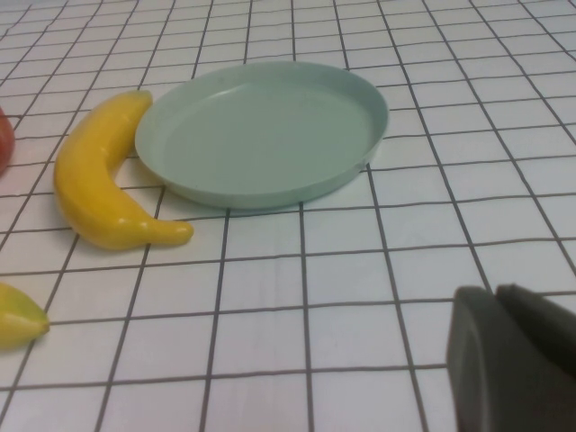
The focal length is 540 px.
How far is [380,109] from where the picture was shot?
1.371 feet

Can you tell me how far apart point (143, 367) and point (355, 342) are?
0.107 meters

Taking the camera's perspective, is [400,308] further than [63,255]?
No

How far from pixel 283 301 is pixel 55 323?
0.127m

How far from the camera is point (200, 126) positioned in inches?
17.55

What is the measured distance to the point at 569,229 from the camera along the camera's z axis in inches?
12.72

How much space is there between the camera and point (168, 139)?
433 millimetres

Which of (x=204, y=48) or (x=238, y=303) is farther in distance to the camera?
(x=204, y=48)

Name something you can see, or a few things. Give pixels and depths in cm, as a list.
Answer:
- green plate (262,125): 44.1 cm

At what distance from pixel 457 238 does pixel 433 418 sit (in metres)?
0.122

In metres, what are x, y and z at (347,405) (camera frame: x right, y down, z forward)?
(0.028, 0.081, 0.249)

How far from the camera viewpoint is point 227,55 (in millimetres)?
581

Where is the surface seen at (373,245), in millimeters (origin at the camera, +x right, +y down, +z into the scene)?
(52, 11, 329)

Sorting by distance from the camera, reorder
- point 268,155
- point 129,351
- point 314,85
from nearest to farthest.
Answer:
point 129,351
point 268,155
point 314,85

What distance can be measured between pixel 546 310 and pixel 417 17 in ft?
1.882

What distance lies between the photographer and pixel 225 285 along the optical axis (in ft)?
1.034

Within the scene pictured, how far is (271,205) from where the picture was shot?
1.169 feet

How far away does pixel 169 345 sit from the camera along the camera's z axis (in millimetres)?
286
